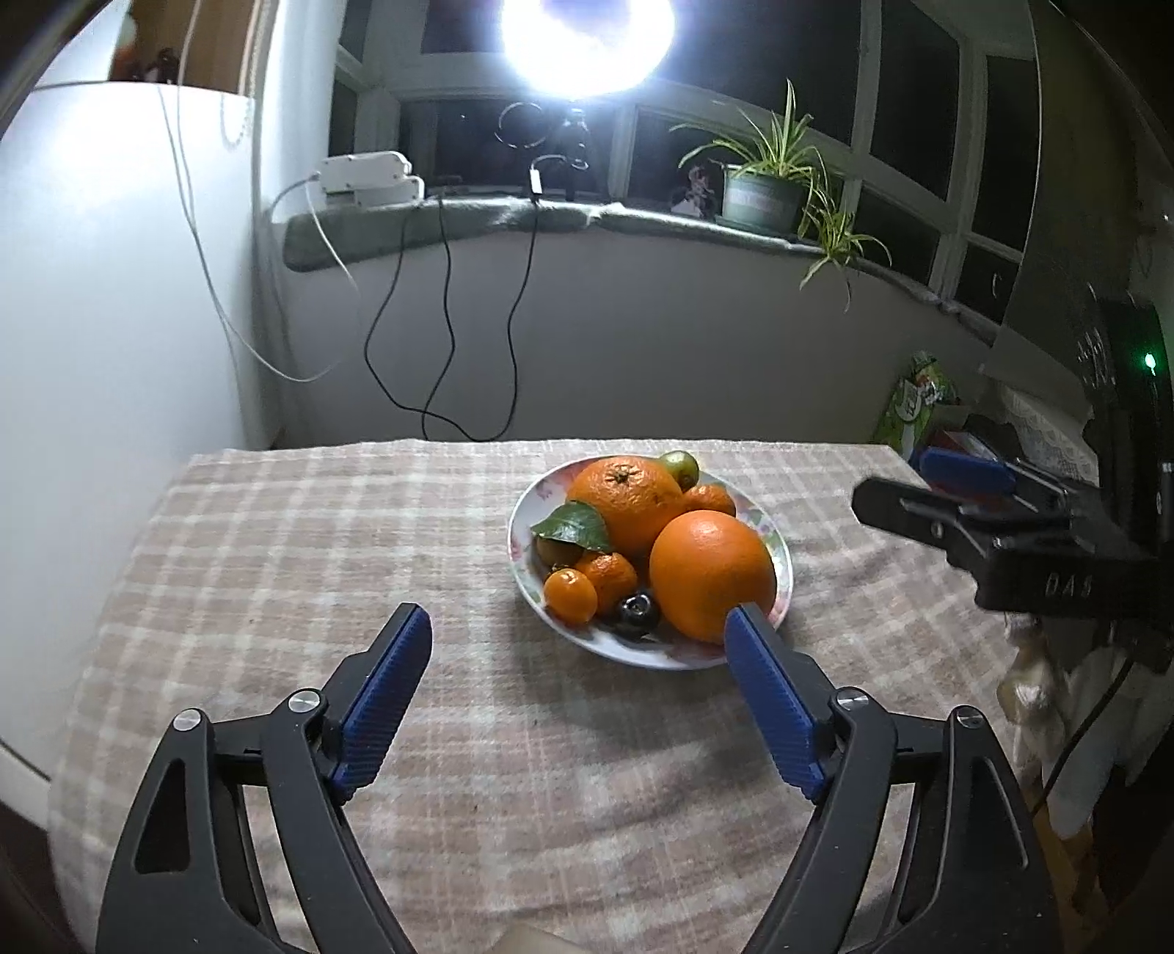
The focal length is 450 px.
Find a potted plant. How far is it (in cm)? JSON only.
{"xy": [768, 187], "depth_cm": 56.0}
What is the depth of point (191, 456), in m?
0.35
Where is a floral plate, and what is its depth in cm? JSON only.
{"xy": [666, 650], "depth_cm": 21.7}
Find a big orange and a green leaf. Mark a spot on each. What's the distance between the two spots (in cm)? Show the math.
Big orange: pixel (711, 564), depth ≈ 20.1 cm
Green leaf: pixel (577, 521), depth ≈ 25.0 cm
Difference across the image ≈ 6.4 cm
Depth difference = 25.0 − 20.1 = 4.9 cm
Straight-line distance = √(difference across the image² + depth difference²) = √(6.4² + 4.9²) = 8.1 cm
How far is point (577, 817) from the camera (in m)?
0.16
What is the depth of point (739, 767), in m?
0.18
